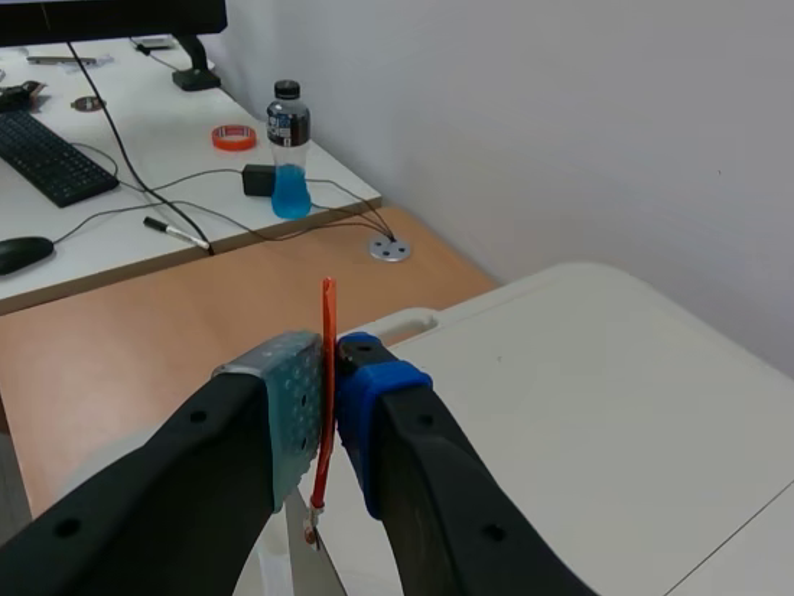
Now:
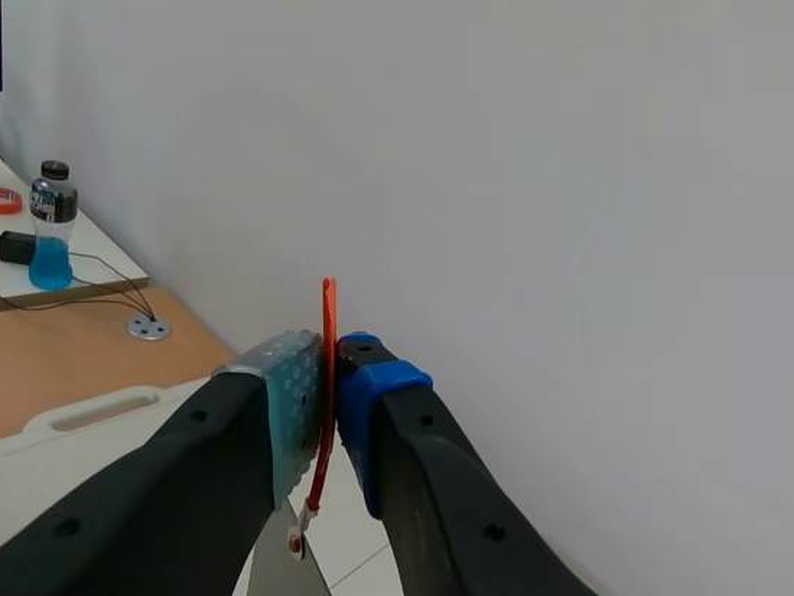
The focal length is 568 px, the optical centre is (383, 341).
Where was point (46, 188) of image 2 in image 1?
[281, 110]
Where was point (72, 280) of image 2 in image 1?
[312, 207]
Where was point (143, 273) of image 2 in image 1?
[377, 193]
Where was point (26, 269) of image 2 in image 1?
[269, 200]
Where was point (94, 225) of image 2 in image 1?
[325, 152]
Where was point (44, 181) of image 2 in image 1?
[277, 103]
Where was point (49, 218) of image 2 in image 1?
[286, 142]
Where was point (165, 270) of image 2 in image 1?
[399, 188]
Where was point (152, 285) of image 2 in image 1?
[386, 204]
